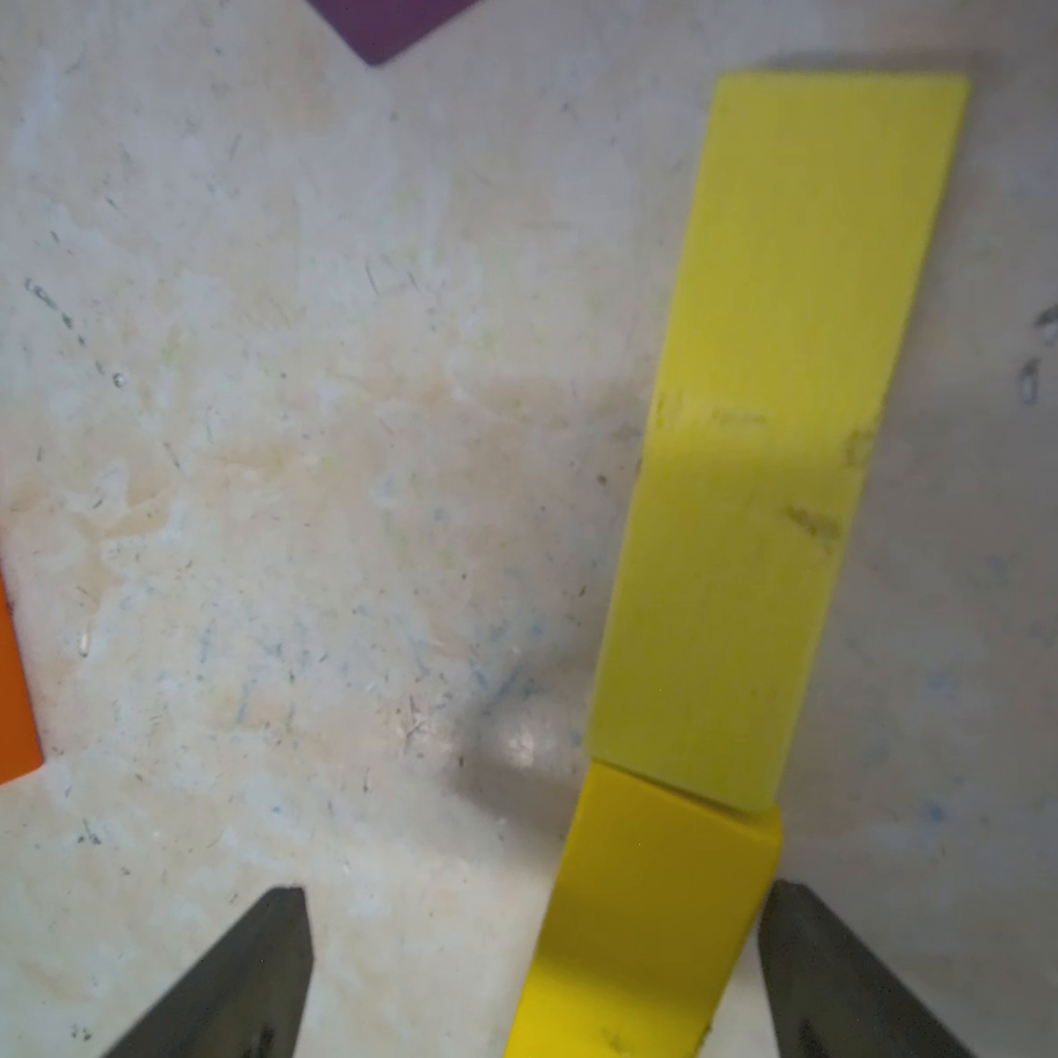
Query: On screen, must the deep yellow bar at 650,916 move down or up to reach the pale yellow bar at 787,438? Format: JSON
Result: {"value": "up"}
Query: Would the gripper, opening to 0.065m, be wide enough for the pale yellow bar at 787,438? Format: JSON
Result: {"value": true}
